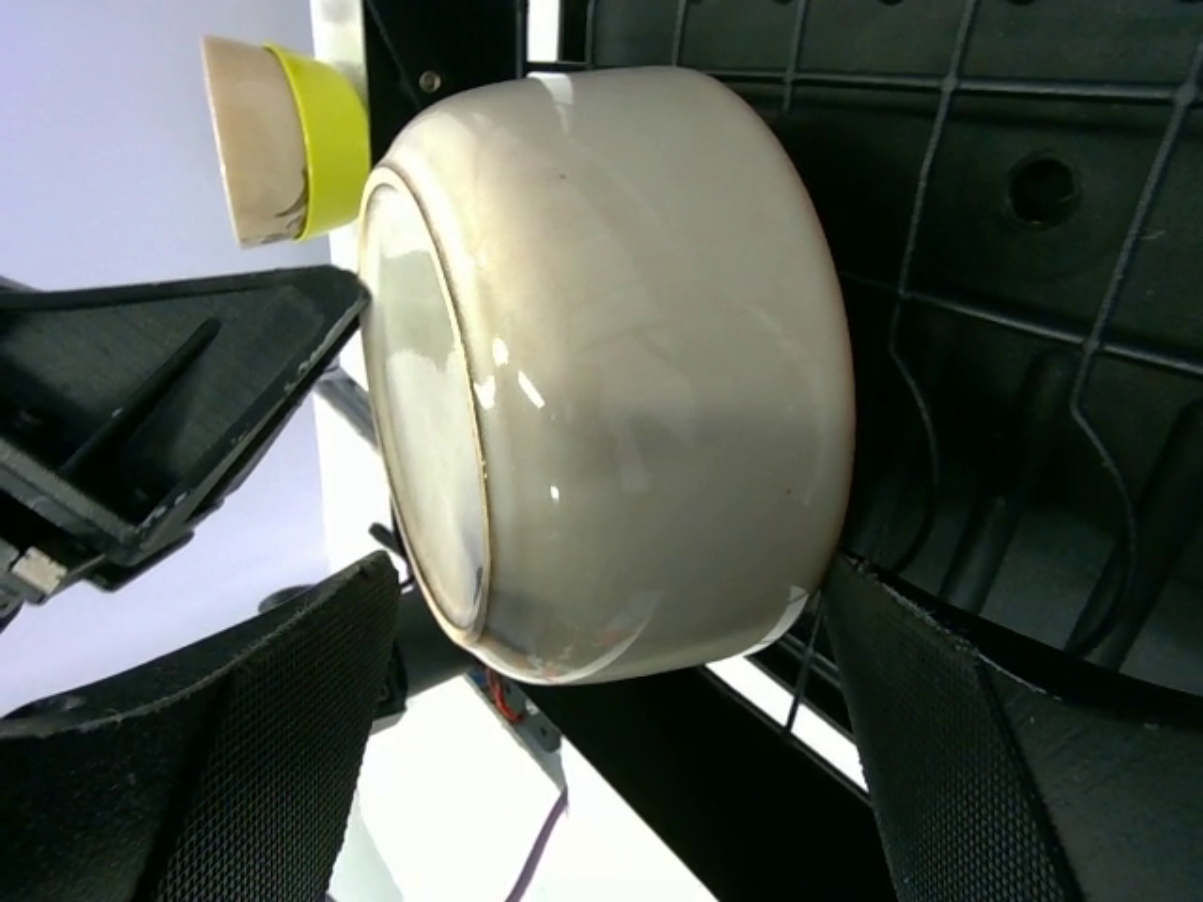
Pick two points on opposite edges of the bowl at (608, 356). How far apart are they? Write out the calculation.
Real span ≈ 11.5 cm
Edges: (568, 76), (653, 672)
Span in the image = √((653 - 568)² + (672 - 76)²) = 602 px
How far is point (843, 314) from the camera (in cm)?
12.9
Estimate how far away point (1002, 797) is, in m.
0.081
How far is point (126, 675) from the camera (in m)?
0.090
